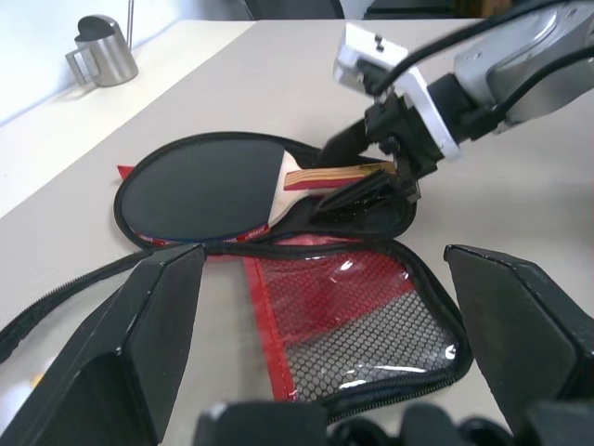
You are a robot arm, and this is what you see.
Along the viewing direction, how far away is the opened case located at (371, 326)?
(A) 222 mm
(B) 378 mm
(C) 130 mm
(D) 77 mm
A

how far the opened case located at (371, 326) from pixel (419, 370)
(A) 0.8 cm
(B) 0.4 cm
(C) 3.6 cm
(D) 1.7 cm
C

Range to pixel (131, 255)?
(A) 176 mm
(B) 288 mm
B

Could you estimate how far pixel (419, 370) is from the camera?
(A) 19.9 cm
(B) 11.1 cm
A

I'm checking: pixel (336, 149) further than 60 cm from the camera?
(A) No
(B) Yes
A

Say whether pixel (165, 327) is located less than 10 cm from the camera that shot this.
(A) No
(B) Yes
B

